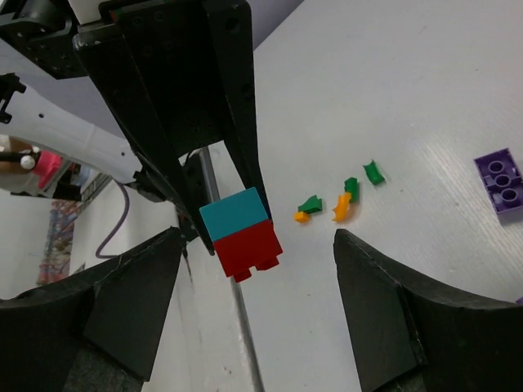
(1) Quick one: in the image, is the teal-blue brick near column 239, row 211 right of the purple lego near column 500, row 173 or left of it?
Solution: left
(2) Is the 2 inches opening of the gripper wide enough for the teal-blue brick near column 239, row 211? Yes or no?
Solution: yes
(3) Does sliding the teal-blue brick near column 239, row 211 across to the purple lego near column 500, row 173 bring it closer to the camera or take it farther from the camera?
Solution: farther
